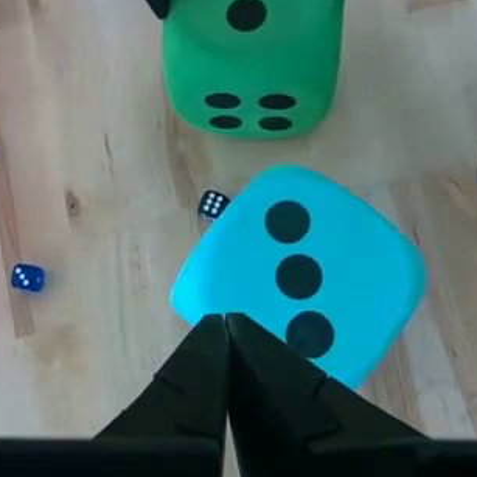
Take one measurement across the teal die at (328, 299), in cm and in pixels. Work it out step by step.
Real span ≈ 7.8 cm
Endpoints: (217, 221), (391, 343)
Span in pixels = √((391 − 217)² + (343 − 221)²) = 213 px
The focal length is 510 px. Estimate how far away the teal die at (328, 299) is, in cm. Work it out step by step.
Distance = focal length × real span ÷ span in pixels = 510 × 7.8 ÷ 213 = 18.7 cm
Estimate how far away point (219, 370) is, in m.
0.078
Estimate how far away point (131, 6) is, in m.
0.313
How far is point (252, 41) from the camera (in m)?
0.210
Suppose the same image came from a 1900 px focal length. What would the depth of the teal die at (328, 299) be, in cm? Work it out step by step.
Distance = focal length × real span ÷ span in pixels = 1900 × 7.8 ÷ 213 = 69.6 cm
